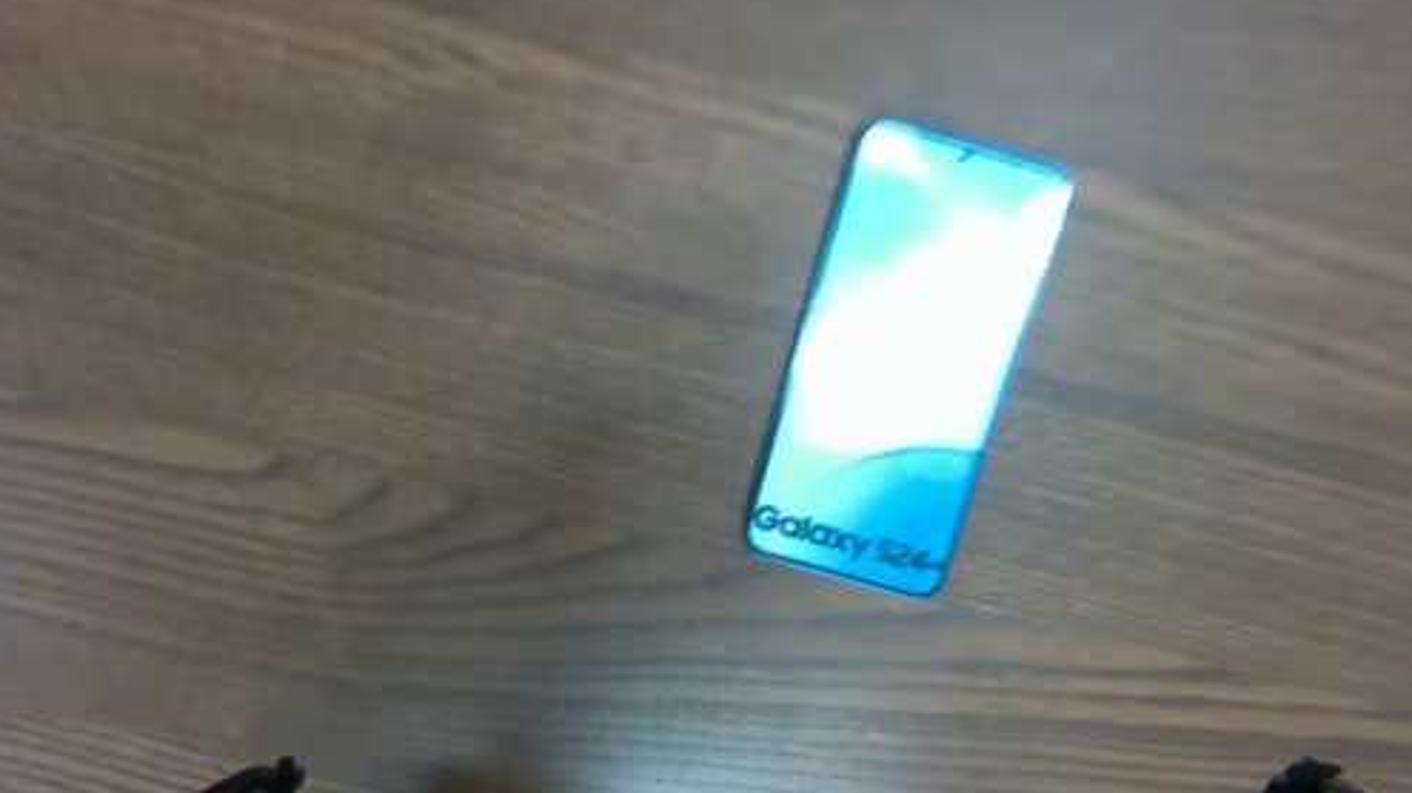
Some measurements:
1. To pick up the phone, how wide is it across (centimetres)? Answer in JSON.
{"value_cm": 7.5}
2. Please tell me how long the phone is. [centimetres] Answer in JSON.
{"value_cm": 15.8}
